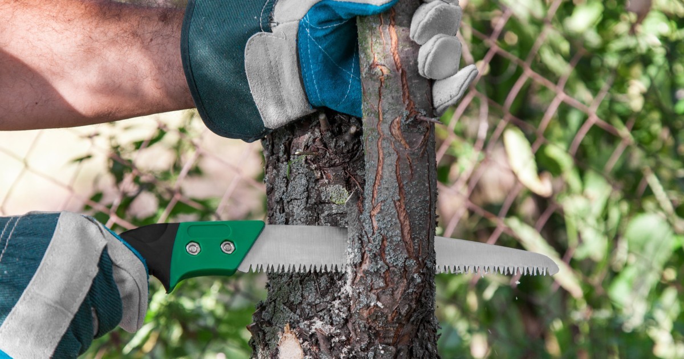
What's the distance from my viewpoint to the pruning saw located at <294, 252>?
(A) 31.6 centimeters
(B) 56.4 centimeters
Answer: (B) 56.4 centimeters
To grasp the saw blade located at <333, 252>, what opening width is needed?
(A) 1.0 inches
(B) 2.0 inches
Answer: (A) 1.0 inches
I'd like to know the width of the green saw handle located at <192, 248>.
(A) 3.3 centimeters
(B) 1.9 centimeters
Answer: (A) 3.3 centimeters
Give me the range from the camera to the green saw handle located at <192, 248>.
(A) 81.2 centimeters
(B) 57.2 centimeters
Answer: (B) 57.2 centimeters
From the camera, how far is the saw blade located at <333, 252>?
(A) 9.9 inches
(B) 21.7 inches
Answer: (B) 21.7 inches
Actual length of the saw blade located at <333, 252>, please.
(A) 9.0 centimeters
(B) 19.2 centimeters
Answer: (B) 19.2 centimeters
